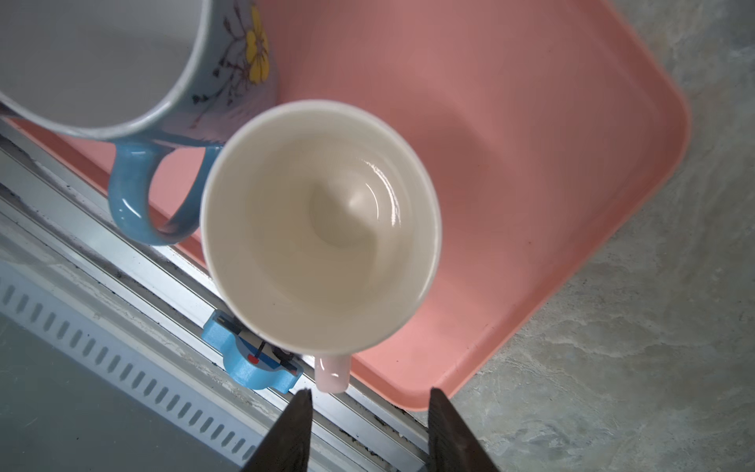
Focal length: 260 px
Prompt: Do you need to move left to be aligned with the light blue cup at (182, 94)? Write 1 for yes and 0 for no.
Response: 1

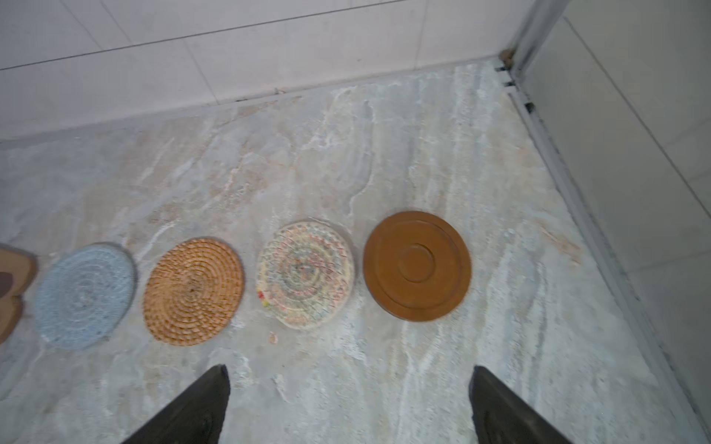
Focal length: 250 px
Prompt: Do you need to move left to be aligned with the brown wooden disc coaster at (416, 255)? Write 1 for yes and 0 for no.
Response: 0

